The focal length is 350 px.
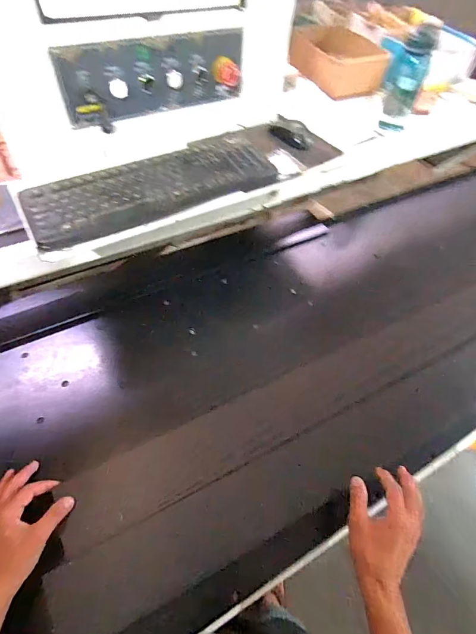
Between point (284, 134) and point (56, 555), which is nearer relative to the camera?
point (56, 555)

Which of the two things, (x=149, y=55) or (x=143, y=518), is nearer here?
(x=143, y=518)

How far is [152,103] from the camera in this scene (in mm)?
708

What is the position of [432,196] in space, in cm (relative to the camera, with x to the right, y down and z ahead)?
(59.1, -36.7, 105.0)

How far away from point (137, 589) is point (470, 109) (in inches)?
70.05

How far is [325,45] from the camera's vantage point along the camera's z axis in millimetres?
1395

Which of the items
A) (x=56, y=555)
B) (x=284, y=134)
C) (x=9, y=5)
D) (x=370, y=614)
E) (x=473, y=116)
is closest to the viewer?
(x=370, y=614)

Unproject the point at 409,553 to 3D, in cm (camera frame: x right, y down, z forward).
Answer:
(21.7, 29.9, 43.7)

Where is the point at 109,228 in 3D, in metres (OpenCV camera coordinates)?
(-0.211, -0.146, 0.567)

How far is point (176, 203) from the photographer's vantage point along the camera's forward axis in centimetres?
60.9

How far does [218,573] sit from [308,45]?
1.762 m

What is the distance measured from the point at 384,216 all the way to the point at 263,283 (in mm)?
485

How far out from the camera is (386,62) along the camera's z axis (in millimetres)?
1361

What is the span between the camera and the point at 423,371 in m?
0.661

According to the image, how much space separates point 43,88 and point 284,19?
1.741 feet

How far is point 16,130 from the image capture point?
24.64 inches

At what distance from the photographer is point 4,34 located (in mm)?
531

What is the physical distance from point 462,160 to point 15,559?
6.862ft

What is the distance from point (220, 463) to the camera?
0.547 metres

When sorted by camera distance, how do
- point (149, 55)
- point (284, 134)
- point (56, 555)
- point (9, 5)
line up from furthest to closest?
point (284, 134)
point (149, 55)
point (9, 5)
point (56, 555)

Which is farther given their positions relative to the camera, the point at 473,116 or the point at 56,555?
the point at 473,116

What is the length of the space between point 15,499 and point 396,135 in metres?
1.301

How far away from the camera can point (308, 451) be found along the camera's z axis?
22.28 inches
